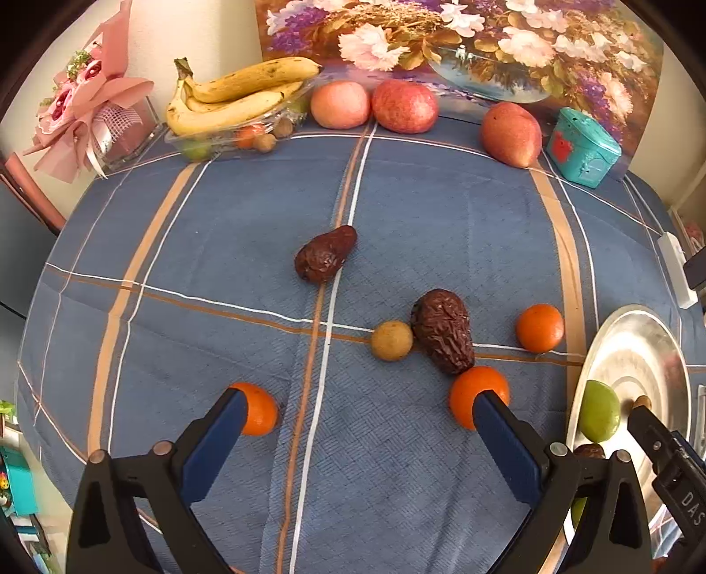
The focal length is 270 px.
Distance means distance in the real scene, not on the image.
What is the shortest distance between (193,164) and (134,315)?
216 mm

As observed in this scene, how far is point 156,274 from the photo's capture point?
0.696ft

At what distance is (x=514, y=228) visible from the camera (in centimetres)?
20.4

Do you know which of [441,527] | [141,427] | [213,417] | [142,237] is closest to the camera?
[213,417]

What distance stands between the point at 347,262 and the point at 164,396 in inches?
7.22

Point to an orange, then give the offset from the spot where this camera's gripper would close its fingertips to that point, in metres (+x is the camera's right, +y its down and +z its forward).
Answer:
(258, 409), offset (-0.057, 0.023, 0.012)

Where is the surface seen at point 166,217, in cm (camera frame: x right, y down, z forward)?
(-21.9, -10.6, 24.1)

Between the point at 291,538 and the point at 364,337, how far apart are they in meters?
0.152

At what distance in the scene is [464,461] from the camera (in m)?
0.147

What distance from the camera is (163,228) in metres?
0.235

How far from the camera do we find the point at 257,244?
215 mm

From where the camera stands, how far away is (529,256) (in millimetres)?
195

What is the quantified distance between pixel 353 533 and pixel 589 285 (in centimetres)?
27.9

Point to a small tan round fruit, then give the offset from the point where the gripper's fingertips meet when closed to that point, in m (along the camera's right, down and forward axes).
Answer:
(392, 341), offset (0.021, -0.016, 0.030)

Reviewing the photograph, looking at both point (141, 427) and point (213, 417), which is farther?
point (141, 427)

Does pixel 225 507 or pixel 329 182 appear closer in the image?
pixel 225 507

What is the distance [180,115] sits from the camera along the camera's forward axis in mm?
215

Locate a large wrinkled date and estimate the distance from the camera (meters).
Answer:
(444,330), 0.155 meters

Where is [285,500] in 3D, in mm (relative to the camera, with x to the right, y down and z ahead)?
(-47, 125, 141)

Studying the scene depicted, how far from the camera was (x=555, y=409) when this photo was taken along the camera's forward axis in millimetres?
152

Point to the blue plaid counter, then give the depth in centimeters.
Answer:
(441, 212), 21.4 centimeters
